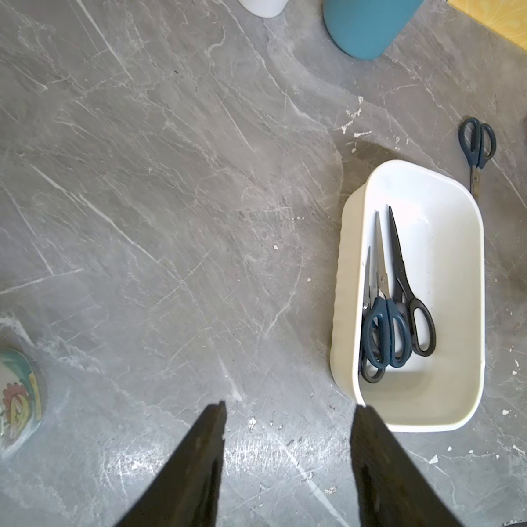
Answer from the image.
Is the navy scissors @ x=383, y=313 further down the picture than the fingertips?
No.
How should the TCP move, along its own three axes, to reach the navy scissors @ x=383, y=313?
The hand-frame displacement from the fingertips to the navy scissors @ x=383, y=313 is 4.3in to the right, 4.5in down and 8.0in forward.
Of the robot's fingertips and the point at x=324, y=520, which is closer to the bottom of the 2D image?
The point at x=324, y=520 is closer to the bottom edge than the robot's fingertips.
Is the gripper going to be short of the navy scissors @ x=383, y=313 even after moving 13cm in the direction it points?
Yes
